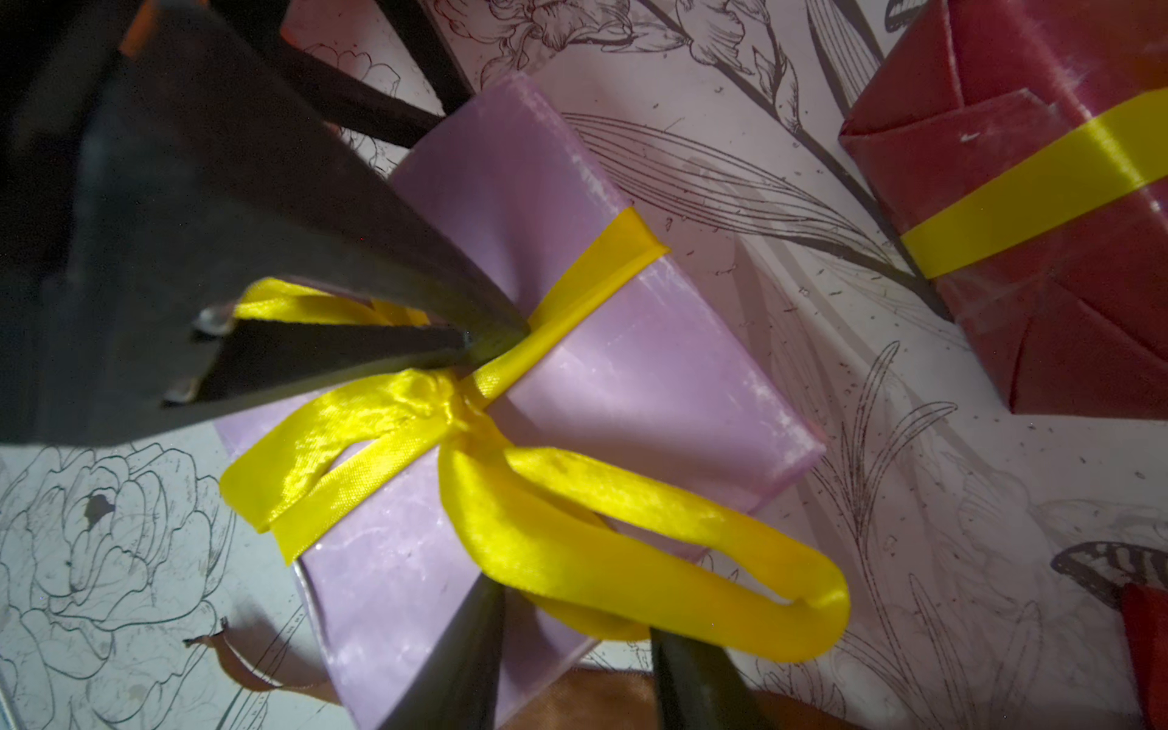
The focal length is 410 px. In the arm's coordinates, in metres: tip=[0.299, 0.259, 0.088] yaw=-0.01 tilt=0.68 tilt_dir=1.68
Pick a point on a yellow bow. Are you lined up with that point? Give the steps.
Yellow bow: pixel (632, 550)
Spot straight below the gripper: (575, 591)
Error right in the image ~ 0.012 m
Error up in the image ~ 0.013 m
Image right, in the arm's axes = (cos(yaw), sin(yaw)) = (cos(-0.01), sin(-0.01)) = (1.000, -0.010)
Image up, in the arm's axes = (-sin(yaw), cos(yaw)) = (0.010, 1.000)
Move = error right * image right + error up * image up = 0.012 * (1.000, -0.010) + 0.013 * (0.010, 1.000) = (0.012, 0.013) m
Goal = tip + move = (0.299, 0.259) + (0.012, 0.013) = (0.311, 0.272) m
Distance to move = sqrt(0.012**2 + 0.013**2) = 0.018 m
Lined up (within 0.02 m)? 0.018 < 0.02, so yes
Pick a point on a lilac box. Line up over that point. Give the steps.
Lilac box: pixel (637, 379)
Spot straight below the gripper: (575, 591)
Error right in the image ~ 0.015 m
Error up in the image ~ 0.046 m
Image right, in the arm's axes = (cos(yaw), sin(yaw)) = (cos(-0.01), sin(-0.01)) = (1.000, -0.010)
Image up, in the arm's axes = (-sin(yaw), cos(yaw)) = (0.010, 1.000)
Move = error right * image right + error up * image up = 0.015 * (1.000, -0.010) + 0.046 * (0.010, 1.000) = (0.015, 0.046) m
Goal = tip + move = (0.299, 0.259) + (0.015, 0.046) = (0.314, 0.305) m
Distance to move = sqrt(0.015**2 + 0.046**2) = 0.048 m
Already lined up (within 0.02 m)? 0.048 >= 0.02, so no
